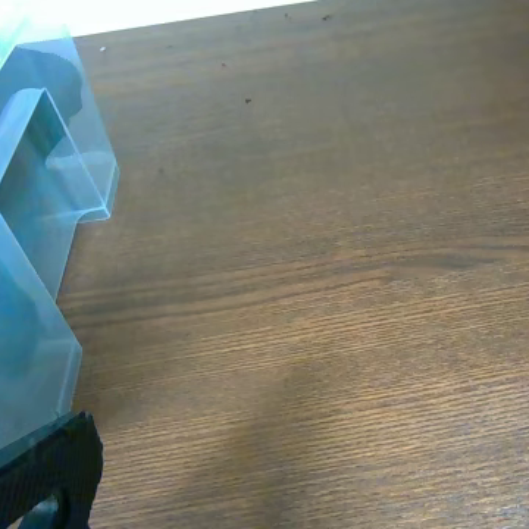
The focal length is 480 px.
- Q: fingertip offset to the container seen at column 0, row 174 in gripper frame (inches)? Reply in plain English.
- Roughly 5.3 inches left, 0.9 inches up and 4.8 inches forward.
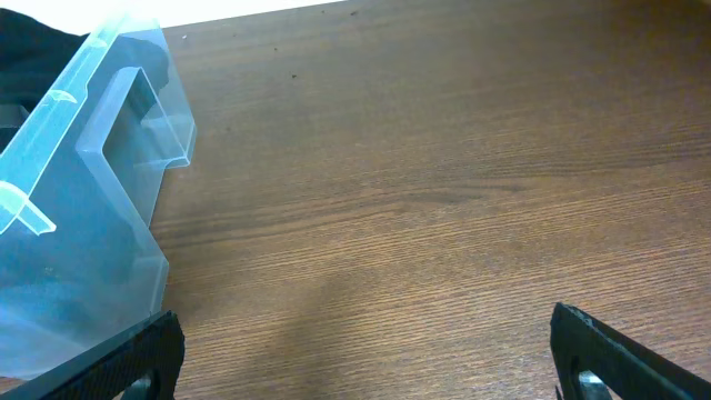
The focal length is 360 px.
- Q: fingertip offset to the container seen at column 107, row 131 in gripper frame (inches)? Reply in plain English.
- Roughly 5.3 inches left, 0.9 inches up and 4.8 inches forward.
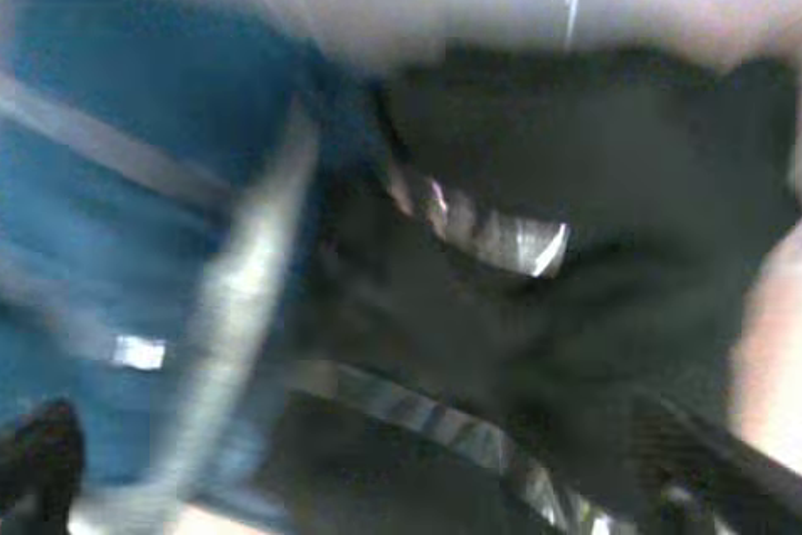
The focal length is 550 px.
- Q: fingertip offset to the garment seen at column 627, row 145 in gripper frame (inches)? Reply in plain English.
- Roughly 3.6 inches right, 1.0 inches up and 3.7 inches forward.
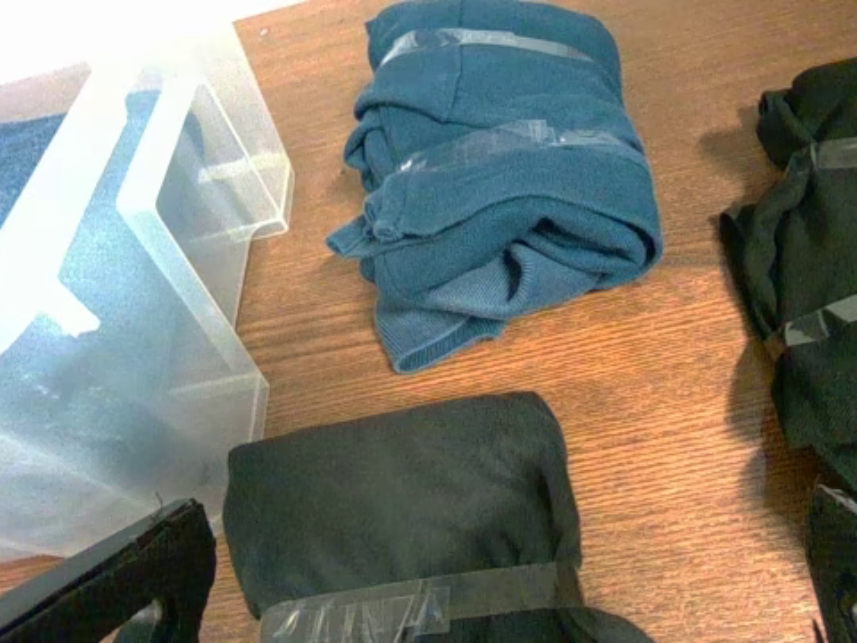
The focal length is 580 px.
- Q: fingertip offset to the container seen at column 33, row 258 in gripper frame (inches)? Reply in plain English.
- Roughly 4.0 inches left, 1.2 inches up and 2.0 inches forward.
